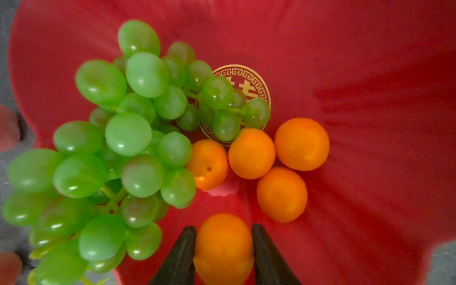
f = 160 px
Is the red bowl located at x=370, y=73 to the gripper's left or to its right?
right
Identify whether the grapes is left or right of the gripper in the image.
left
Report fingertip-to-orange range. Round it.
2 centimetres
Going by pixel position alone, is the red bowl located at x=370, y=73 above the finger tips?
yes
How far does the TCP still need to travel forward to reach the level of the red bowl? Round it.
4 centimetres
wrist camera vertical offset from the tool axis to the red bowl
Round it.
up 8 centimetres
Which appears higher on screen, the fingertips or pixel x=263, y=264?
the fingertips
